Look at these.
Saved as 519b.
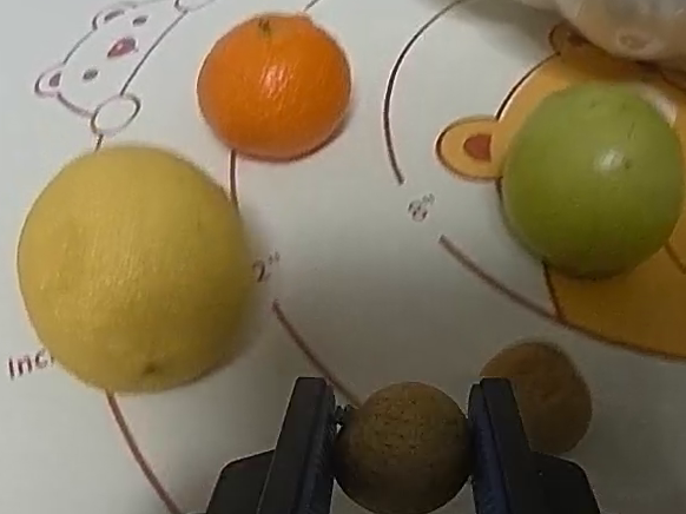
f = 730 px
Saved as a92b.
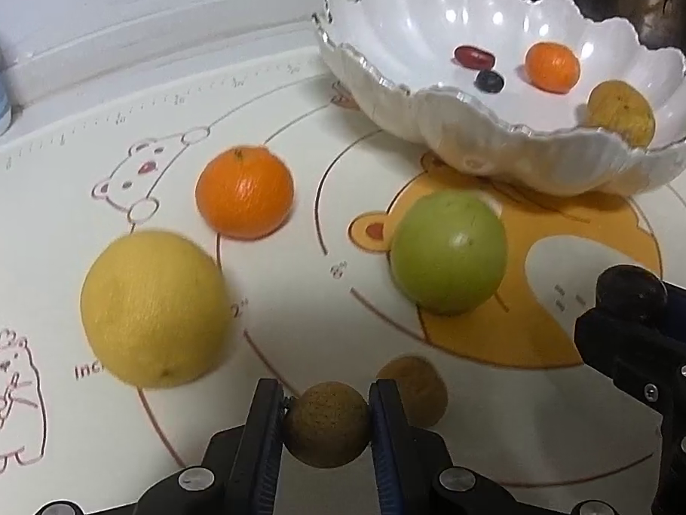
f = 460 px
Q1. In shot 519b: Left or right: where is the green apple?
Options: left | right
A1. right

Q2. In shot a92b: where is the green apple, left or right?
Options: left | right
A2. right

